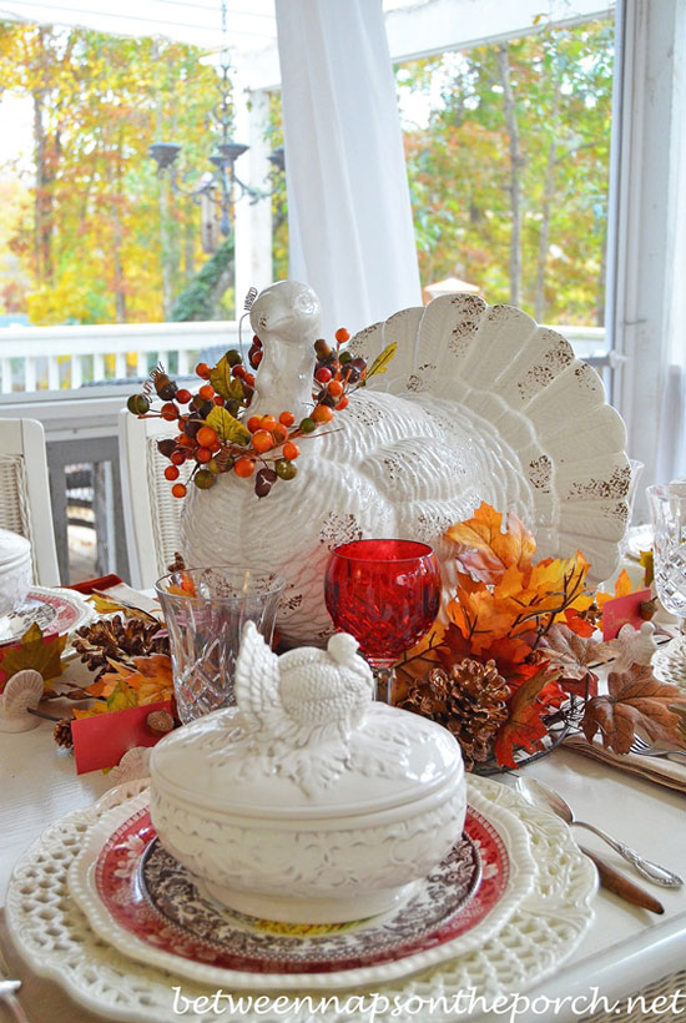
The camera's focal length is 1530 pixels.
how far behind the white turkey covered casserole dish located at [308, 790], depth-wise, is the white ceramic turkey tureen located at [419, 446]?
1: 24.8 cm 2: 17.0 cm 3: 11.7 cm 4: 36.2 cm
4
What's the front-to-back distance from the casserole lid located at [308, 770] to the spot at [529, 387], relative to the camera?
1: 14.7 cm 2: 26.1 cm 3: 46.3 cm
3
Which sits in front relative to the camera, the pine cone located at [464, 705] or the turkey tureen tail feathers located at [520, 414]?
1: the pine cone 2: the turkey tureen tail feathers
1
Which sits closer to the camera, the spot at [430, 361] or the spot at [216, 781], in this frame?
1: the spot at [216, 781] 2: the spot at [430, 361]
1
Compute the depth of the spot at [299, 747] in camera coordinates.
1: 39.7 cm 2: 19.0 cm 3: 83.0 cm
3
Can you estimate how far the spot at [216, 781] is from the turkey tureen tail feathers located at [520, 414]?
1: 54.9 cm 2: 108.7 cm
1
